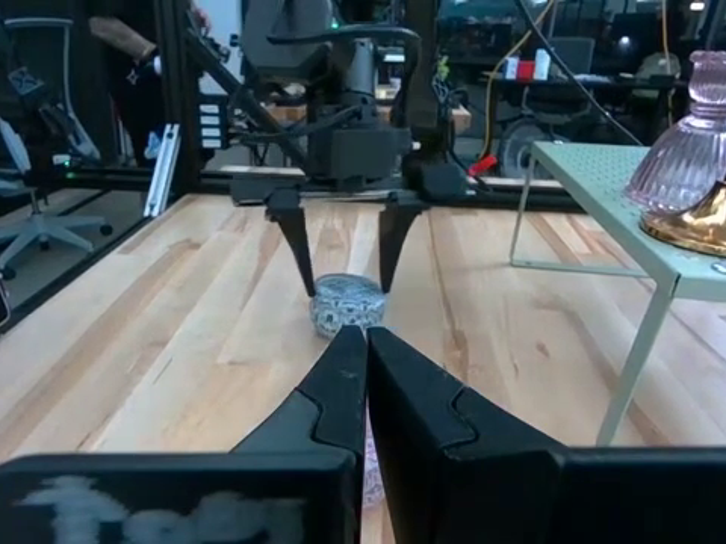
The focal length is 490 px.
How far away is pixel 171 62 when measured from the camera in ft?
2.179

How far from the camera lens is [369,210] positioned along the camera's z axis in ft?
2.311

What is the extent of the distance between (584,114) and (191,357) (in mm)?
3935

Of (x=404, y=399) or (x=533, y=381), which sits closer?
(x=404, y=399)

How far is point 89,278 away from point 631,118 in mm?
4051

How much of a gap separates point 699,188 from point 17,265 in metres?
2.575

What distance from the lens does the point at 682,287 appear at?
0.232 meters

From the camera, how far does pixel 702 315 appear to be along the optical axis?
1.561 feet

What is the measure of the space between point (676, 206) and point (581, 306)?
0.664ft

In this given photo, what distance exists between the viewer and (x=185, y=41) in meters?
0.659

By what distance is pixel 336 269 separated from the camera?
20.88 inches

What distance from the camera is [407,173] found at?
1.261 ft

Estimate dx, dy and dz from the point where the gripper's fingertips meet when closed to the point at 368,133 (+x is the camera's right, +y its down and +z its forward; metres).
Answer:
(0.000, -0.110, 0.220)

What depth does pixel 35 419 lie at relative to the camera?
30.2 cm

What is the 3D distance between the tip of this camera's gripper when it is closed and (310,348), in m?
0.292

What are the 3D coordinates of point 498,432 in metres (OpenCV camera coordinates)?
(0.017, 0.020, 0.064)

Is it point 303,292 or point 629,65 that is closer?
point 303,292

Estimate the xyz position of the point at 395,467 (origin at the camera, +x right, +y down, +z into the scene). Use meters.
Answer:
(0.005, 0.033, 0.083)

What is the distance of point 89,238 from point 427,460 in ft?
9.259

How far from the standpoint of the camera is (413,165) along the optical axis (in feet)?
1.254

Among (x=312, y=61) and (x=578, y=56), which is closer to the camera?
(x=312, y=61)

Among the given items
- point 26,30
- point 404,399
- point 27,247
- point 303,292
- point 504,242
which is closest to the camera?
point 404,399

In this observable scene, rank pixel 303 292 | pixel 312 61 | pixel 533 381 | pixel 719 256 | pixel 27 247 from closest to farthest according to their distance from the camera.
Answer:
pixel 719 256 < pixel 312 61 < pixel 533 381 < pixel 303 292 < pixel 27 247

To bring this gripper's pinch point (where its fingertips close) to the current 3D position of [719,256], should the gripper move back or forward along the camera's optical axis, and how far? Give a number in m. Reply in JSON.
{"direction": "forward", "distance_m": 0.139}

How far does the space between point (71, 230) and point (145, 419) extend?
2575 mm

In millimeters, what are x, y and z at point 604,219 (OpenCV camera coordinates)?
(149, -33, 316)

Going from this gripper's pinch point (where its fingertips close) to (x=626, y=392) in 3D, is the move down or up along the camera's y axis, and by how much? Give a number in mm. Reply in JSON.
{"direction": "down", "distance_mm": 46}
